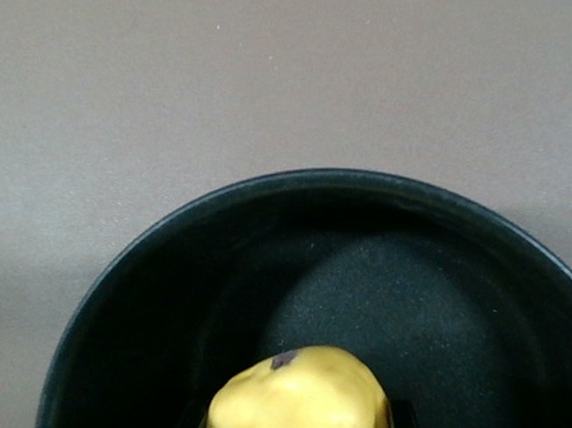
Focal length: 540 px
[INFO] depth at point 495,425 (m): 0.197
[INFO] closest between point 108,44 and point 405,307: point 405,307
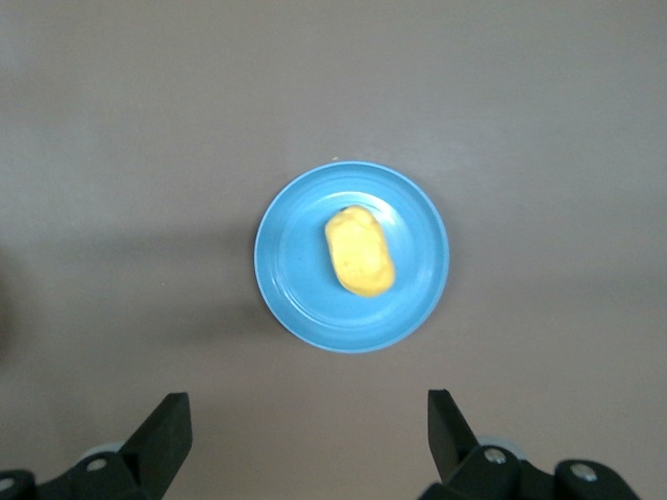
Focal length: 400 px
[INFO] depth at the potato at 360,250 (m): 0.380
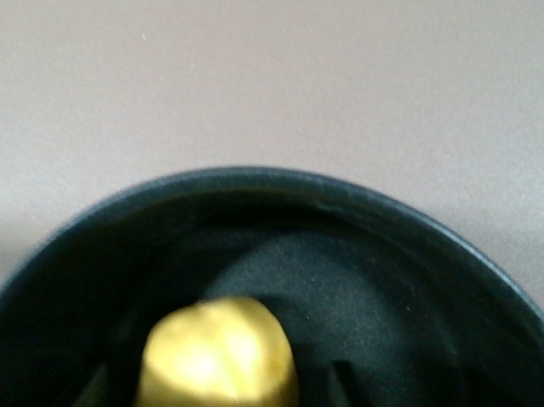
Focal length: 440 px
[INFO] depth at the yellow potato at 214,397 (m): 0.144
